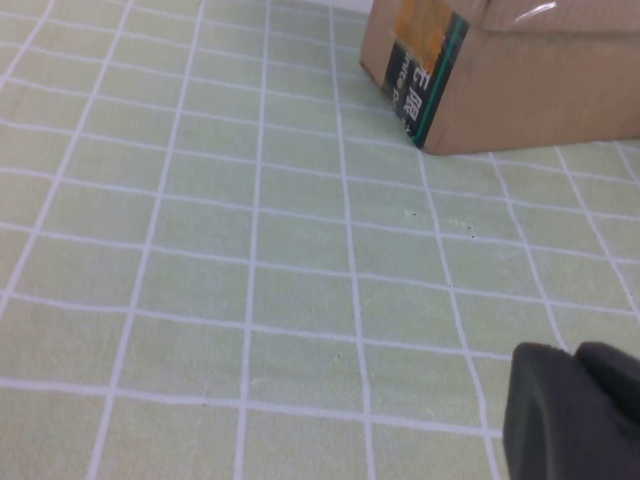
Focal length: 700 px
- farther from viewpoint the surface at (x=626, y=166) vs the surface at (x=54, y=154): surface at (x=626, y=166)
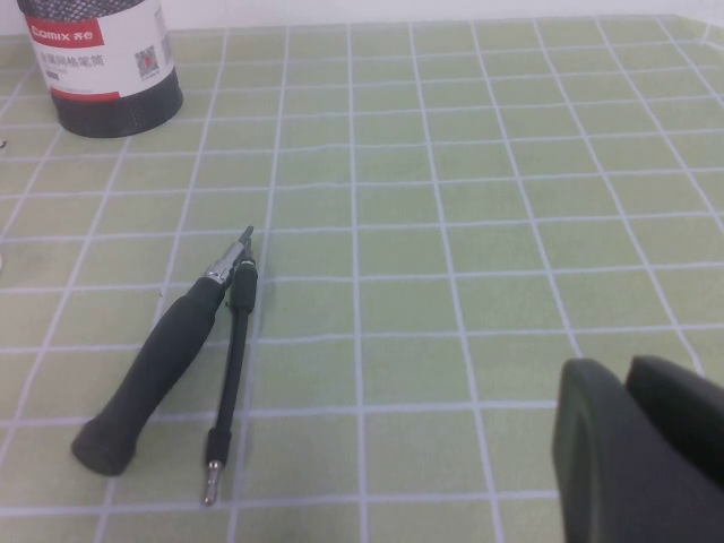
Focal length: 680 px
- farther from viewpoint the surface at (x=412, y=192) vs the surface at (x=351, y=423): surface at (x=412, y=192)
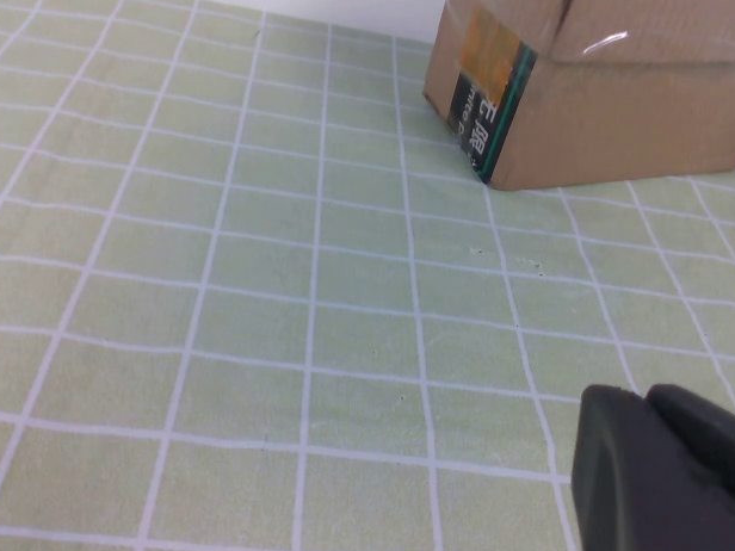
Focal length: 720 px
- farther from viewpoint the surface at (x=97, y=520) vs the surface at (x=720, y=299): surface at (x=720, y=299)
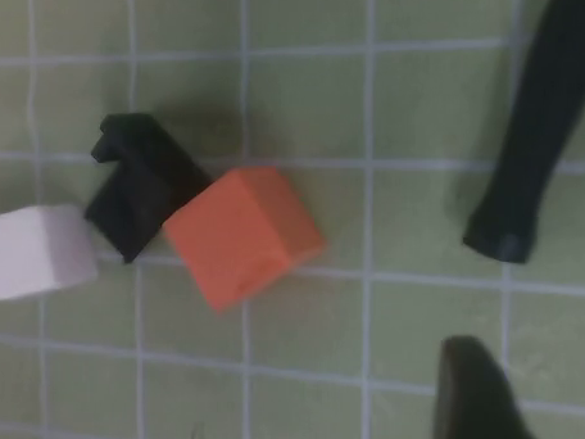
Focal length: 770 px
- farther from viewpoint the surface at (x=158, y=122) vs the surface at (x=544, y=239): surface at (x=158, y=122)
